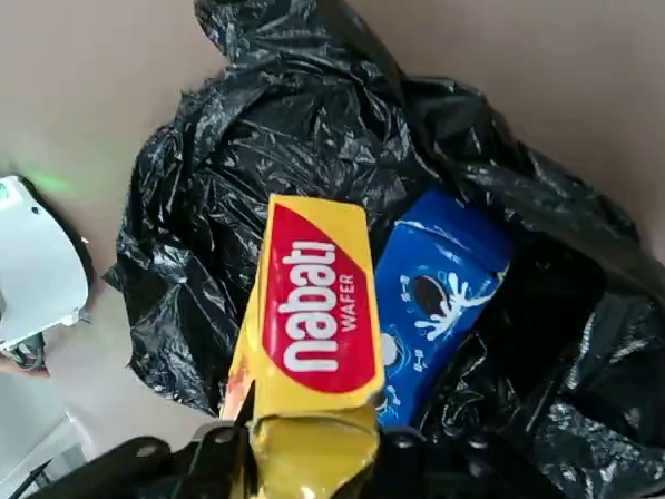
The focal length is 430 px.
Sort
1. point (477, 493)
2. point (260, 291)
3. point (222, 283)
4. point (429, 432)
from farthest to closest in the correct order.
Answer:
point (222, 283)
point (429, 432)
point (260, 291)
point (477, 493)

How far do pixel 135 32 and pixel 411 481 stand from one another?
33.4 cm

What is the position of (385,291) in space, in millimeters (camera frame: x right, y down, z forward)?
(27, 21, 217)

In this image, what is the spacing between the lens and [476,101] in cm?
18.8

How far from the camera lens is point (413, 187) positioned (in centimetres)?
23.2

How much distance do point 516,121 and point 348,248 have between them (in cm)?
13.3

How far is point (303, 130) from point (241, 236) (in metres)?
0.102

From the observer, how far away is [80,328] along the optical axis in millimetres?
564

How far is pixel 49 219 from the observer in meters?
0.447

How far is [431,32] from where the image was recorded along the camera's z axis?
8.47 inches

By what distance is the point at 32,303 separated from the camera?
1.438ft

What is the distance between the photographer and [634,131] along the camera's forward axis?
7.53 inches

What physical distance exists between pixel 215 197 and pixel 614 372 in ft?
0.881

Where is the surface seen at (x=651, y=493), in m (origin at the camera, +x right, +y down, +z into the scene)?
(0.110, 0.084, 0.147)

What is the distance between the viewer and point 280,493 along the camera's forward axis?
97 millimetres

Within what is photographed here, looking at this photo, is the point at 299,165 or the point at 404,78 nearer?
the point at 404,78

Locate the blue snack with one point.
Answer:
(432, 301)

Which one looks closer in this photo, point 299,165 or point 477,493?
point 477,493
